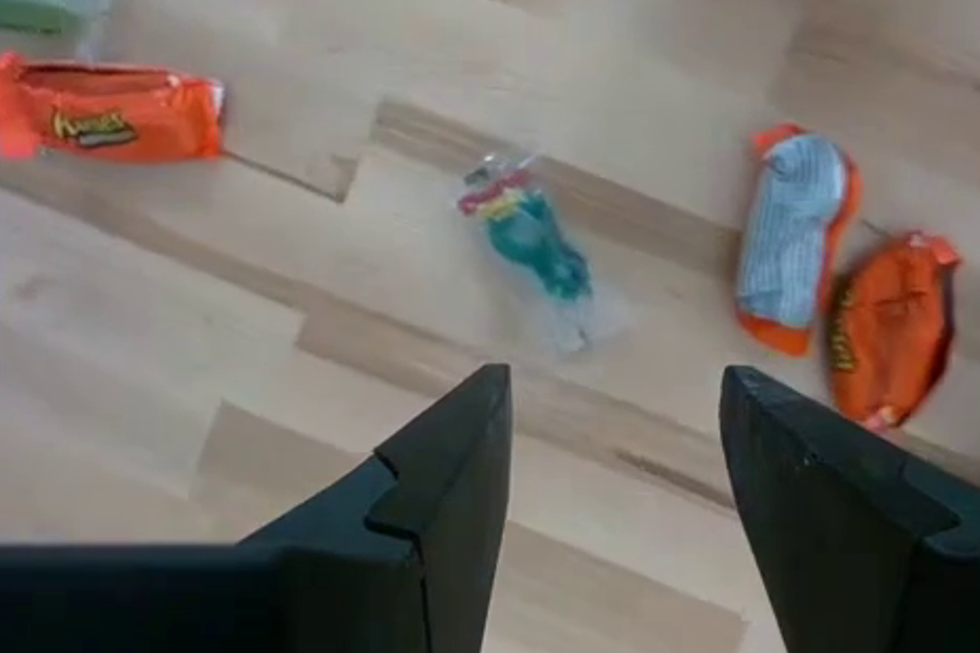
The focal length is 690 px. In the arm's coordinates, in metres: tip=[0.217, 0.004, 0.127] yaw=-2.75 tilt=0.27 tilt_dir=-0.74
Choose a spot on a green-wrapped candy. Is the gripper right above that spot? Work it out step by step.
Green-wrapped candy: at (535, 250)
Spot straight below the gripper: (644, 295)
Error right in the image ≈ -0.038 m
Error up in the image ≈ 0.016 m
Image right, in the arm's axes = (cos(yaw), sin(yaw)) = (cos(-2.75), sin(-2.75)) = (-0.924, -0.382)
Image up, in the arm's axes = (-sin(yaw), cos(yaw)) = (0.382, -0.924)
Move = error right * image right + error up * image up = -0.038 * (-0.924, -0.382) + 0.016 * (0.382, -0.924) = (0.041, 0.000) m
New position = tip + move = (0.217, 0.004) + (0.041, 0.000) = (0.258, 0.004) m
Distance to move = sqrt(0.041^2 + 0.000^2) = 0.041 m
Lined up (within 0.02 m)? 0.041 >= 0.02, so no
